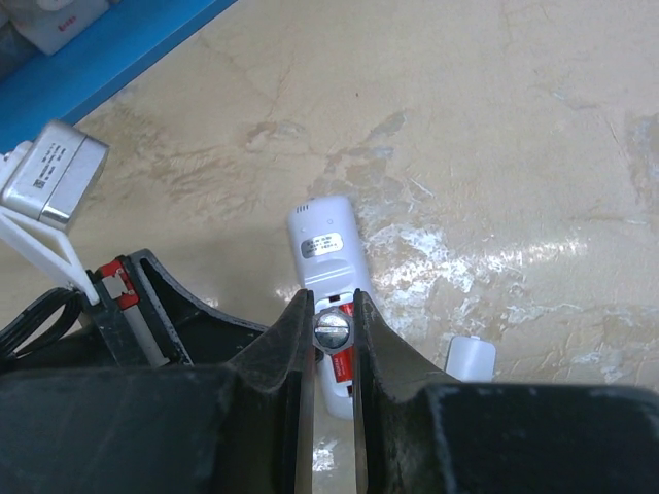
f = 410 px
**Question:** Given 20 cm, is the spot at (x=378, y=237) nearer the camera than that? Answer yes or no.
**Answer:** no

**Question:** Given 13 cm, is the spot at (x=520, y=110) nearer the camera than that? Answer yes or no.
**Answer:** no

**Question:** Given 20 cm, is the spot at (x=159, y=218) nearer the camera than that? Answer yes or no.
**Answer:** no

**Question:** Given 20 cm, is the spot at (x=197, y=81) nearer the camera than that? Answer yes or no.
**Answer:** no

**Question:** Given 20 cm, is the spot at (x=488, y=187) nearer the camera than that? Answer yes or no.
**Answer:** no

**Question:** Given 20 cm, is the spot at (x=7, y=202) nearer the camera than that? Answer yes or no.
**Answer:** yes

